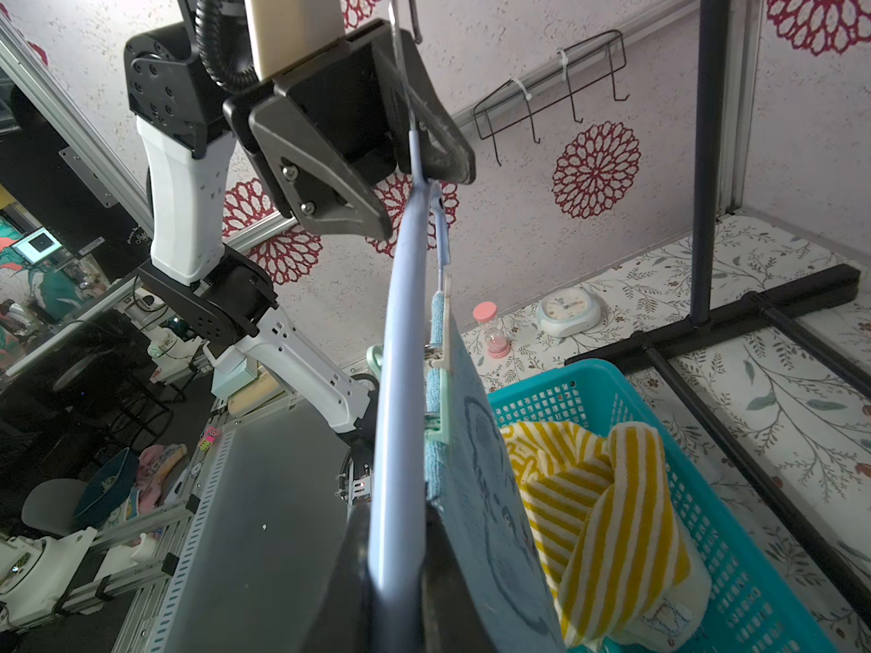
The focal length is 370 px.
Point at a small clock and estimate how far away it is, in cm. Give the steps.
Location: (569, 309)
Endpoints: (561, 289), (575, 333)
Apparent size = sqrt((575 - 561)^2 + (333 - 289)^2) = 46 px
Physical size ≈ 9.2 cm
Distance from the camera = focal length * physical size / apparent size = 370 * 9.2 / 46 = 74.0 cm
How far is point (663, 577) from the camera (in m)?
0.32
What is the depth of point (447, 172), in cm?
16.6
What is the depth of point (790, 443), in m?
0.42
